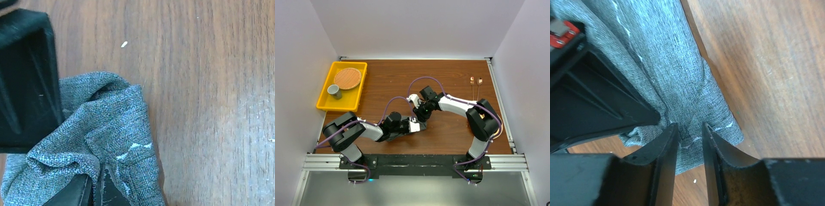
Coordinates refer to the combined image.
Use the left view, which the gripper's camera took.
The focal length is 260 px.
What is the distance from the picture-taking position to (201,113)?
0.161m

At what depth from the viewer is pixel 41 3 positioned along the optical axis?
0.224m

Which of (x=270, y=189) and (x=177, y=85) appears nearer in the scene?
(x=270, y=189)

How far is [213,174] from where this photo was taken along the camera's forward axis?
0.484ft

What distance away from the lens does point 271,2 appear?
6.90 inches

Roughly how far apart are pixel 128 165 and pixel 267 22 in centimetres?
12.1

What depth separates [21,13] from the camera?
9.3 cm

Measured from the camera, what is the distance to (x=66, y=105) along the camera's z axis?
15.7cm

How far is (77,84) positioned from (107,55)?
42mm

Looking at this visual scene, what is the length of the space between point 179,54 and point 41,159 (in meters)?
0.109

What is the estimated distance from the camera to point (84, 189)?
9.9cm

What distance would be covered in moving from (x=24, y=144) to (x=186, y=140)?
91 millimetres

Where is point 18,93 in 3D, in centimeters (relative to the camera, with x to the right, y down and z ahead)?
(-5.0, -0.4, 10.7)

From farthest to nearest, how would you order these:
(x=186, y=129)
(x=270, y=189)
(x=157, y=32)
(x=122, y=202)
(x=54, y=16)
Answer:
1. (x=54, y=16)
2. (x=157, y=32)
3. (x=186, y=129)
4. (x=270, y=189)
5. (x=122, y=202)

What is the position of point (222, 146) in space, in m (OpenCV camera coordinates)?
(0.048, 0.025, 0.152)

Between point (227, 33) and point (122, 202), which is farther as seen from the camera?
point (227, 33)

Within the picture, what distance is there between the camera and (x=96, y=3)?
209mm

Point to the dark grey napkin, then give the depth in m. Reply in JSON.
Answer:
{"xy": [100, 125], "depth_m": 0.154}
